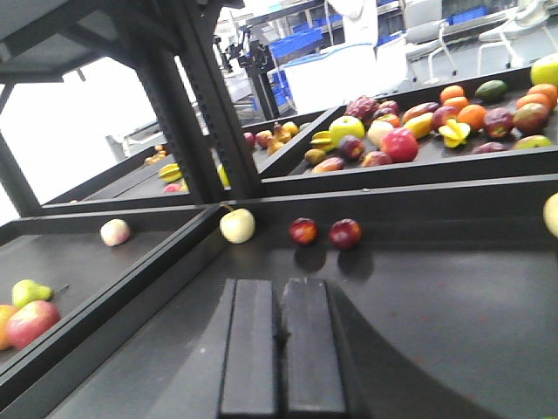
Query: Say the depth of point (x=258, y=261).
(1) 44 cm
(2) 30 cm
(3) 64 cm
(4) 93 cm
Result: 4
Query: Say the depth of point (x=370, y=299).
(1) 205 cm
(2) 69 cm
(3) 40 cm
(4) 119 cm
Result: 2
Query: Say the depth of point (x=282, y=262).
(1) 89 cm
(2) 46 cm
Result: 1
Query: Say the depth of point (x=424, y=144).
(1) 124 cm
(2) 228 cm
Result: 1
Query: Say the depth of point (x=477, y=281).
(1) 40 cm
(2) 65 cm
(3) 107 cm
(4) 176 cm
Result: 2
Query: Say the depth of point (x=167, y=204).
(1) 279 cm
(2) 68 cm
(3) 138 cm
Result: 3
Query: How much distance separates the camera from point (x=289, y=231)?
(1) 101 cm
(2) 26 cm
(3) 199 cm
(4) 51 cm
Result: 1
